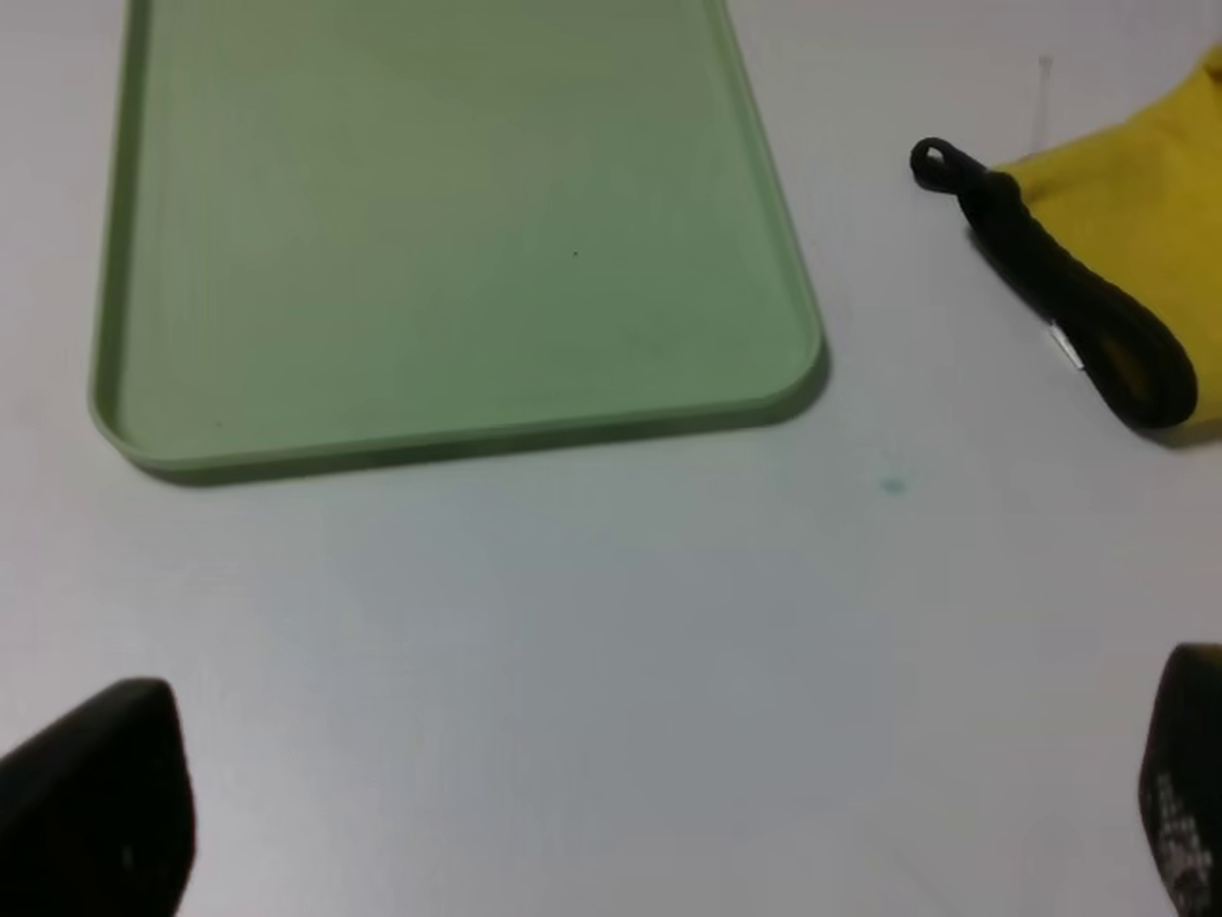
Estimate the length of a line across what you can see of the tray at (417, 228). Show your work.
Real size ≈ 26.9 cm
Opposite edges: (107, 239), (793, 239)
Size in pixels = 793 − 107 = 686 px
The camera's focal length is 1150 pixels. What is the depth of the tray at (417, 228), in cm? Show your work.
Depth = focal length × real size ÷ size in pixels = 1150 × 26.9 ÷ 686 = 45.1 cm
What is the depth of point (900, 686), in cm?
38.2
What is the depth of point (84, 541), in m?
0.39
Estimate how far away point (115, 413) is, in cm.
41.4
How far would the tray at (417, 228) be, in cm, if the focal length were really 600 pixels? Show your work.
Depth = focal length × real size ÷ size in pixels = 600 × 26.9 ÷ 686 = 23.5 cm
